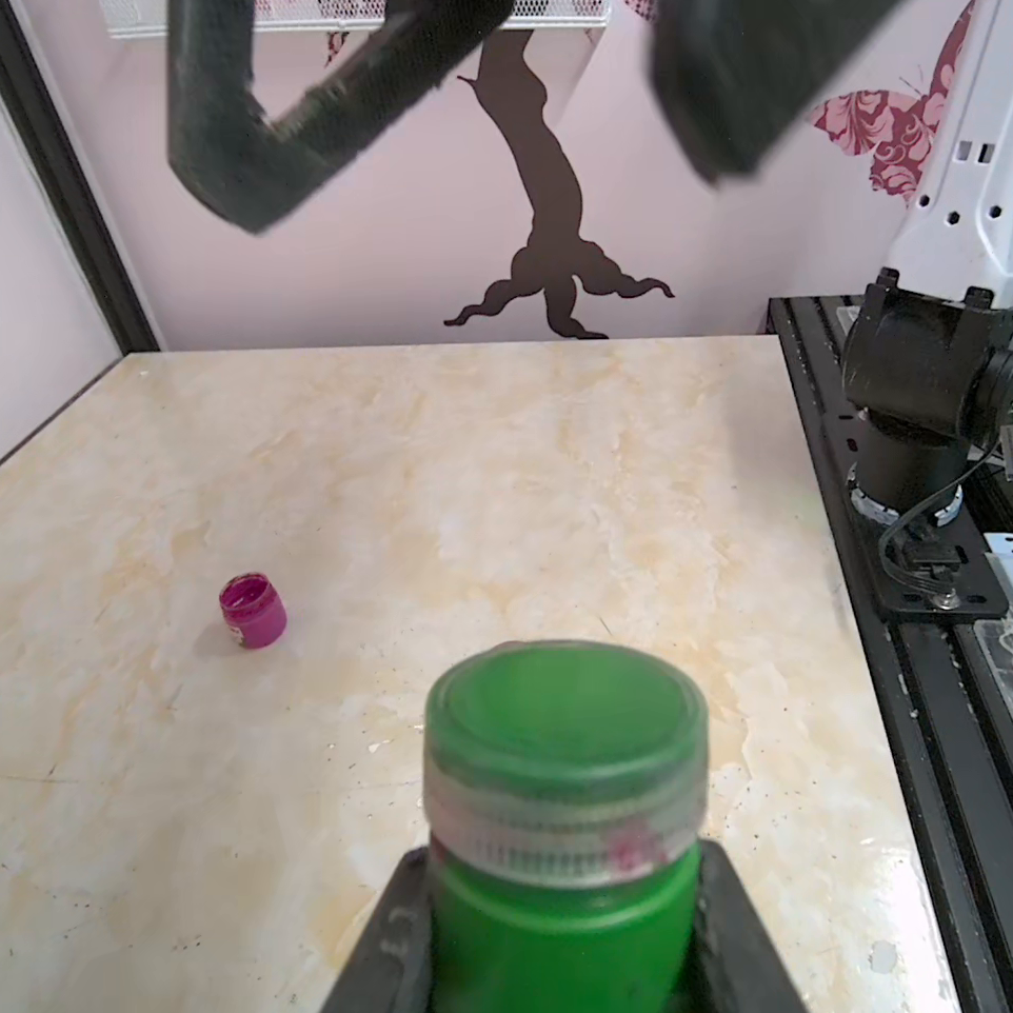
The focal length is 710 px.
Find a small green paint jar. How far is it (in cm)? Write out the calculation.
Location: (565, 737)
Edges: (433, 872), (697, 872)
Apparent size = 697 − 433 = 264 px
Real size ≈ 2.8 cm
Depth = focal length × real size / apparent size = 710 × 2.8 / 264 = 7.5 cm
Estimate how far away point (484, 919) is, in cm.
7.3
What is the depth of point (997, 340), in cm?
36.6
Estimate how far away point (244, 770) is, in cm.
37.9
